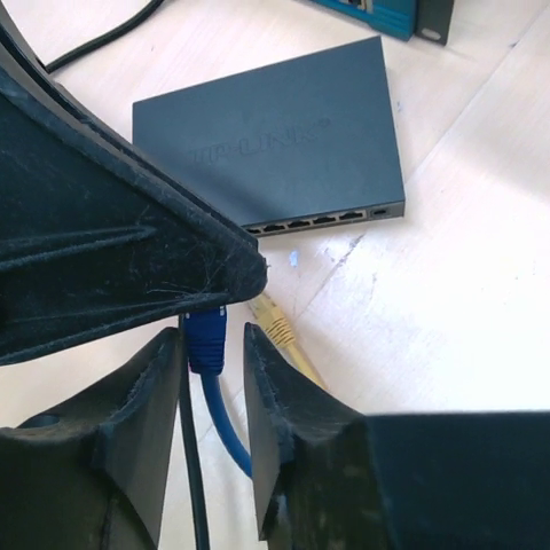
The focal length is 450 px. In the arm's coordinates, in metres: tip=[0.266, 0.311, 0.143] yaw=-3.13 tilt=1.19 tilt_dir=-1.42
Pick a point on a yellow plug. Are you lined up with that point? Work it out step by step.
Yellow plug: at (272, 320)
Going straight down, the gripper lands at: (211, 336)
Offset right in the image ≈ -0.005 m (measured in the arm's xy plane; from this camera angle, the point appears right of the landing spot)
Offset up in the image ≈ 0.025 m
Image right, in the arm's axes = (cos(yaw), sin(yaw)) = (cos(-3.13), sin(-3.13)) = (-1.000, -0.012)
Image up, in the arm's axes = (-sin(yaw), cos(yaw)) = (0.012, -1.000)
Move = offset right × image right + offset up × image up = -0.005 × (-1.000, -0.012) + 0.025 × (0.012, -1.000) = (0.005, -0.025) m
Goal = tip + move = (0.266, 0.311) + (0.005, -0.025) = (0.271, 0.286) m
Length of the move = √(0.005² + (-0.025)²) = 0.025 m
Lined up (within 0.02 m)? 0.025 ≥ 0.02, so no
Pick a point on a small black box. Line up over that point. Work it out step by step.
Small black box: at (287, 146)
Going straight down, the gripper lands at: (211, 336)
Offset right in the image ≈ 0.012 m
Offset up in the image ≈ 0.119 m
Image right, in the arm's axes = (cos(yaw), sin(yaw)) = (cos(-3.13), sin(-3.13)) = (-1.000, -0.012)
Image up, in the arm's axes = (-sin(yaw), cos(yaw)) = (0.012, -1.000)
Move = offset right × image right + offset up × image up = 0.012 × (-1.000, -0.012) + 0.119 × (0.012, -1.000) = (-0.011, -0.119) m
Goal = tip + move = (0.266, 0.311) + (-0.011, -0.119) = (0.255, 0.192) m
Length of the move = √((-0.011)² + (-0.119)²) = 0.120 m
Already lined up (within 0.02 m)? 0.120 ≥ 0.02, so no
